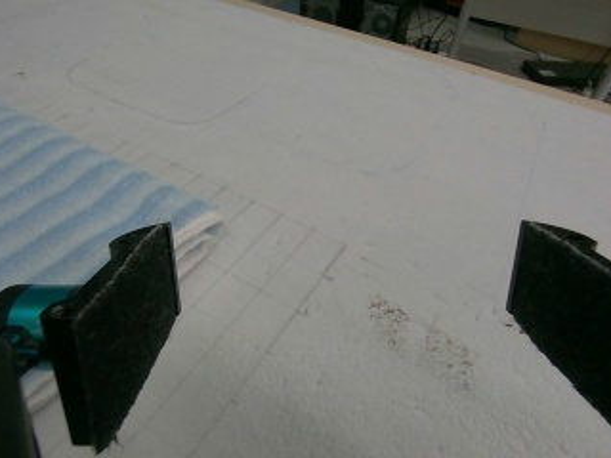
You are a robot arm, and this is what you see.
the surface at x=338, y=434 distance from the surface at x=457, y=136 - 23 centimetres.
camera-to-surface at x=457, y=136 distance - 30 centimetres.
the surface at x=77, y=23 camera range - 40 centimetres.
the surface at x=602, y=197 observed depth - 26 centimetres.
farther from lens, the surface at x=363, y=184 or the surface at x=377, y=359 - The surface at x=363, y=184.
the surface at x=67, y=329 camera distance - 6 centimetres.
depth to the surface at x=338, y=434 - 15 centimetres.
distance the surface at x=602, y=197 to the surface at x=77, y=23 - 46 centimetres.
